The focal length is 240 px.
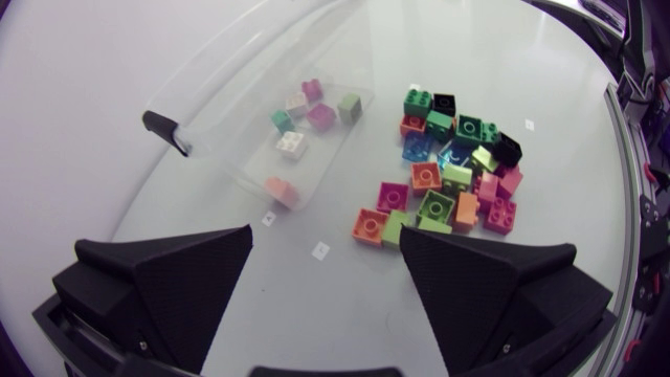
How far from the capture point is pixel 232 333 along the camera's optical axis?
0.731 ft

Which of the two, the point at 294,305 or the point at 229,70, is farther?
the point at 229,70

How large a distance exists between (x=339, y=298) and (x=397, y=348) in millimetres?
81

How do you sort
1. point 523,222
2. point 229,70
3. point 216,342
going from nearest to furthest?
point 523,222, point 216,342, point 229,70

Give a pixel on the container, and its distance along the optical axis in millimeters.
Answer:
(241, 115), 142 millimeters

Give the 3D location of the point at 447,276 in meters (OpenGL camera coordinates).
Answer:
(0.040, -0.034, -0.064)

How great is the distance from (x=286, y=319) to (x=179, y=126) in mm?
218

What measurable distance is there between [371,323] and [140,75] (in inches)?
23.56

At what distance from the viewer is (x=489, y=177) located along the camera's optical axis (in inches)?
8.09

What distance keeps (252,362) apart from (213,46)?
1.315 feet

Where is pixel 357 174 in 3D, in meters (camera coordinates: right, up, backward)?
(0.040, -0.004, -0.293)

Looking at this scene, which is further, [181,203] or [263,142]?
[181,203]

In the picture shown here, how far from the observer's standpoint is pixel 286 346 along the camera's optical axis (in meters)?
0.203

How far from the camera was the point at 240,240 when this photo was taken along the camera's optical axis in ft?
0.296

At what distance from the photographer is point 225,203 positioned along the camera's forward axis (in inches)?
13.15

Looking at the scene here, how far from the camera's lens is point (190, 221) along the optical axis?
0.338 meters

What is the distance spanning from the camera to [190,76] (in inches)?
9.93

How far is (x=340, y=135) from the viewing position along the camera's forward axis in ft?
1.006
